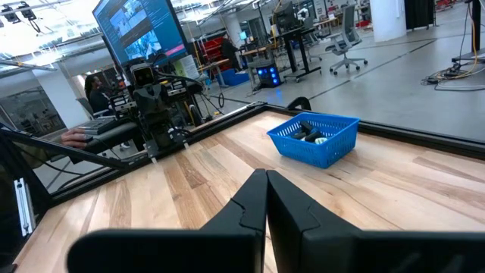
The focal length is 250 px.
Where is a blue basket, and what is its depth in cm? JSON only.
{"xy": [330, 154], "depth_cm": 43.3}
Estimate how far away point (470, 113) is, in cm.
197.1
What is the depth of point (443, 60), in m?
3.227
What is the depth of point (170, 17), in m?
0.998
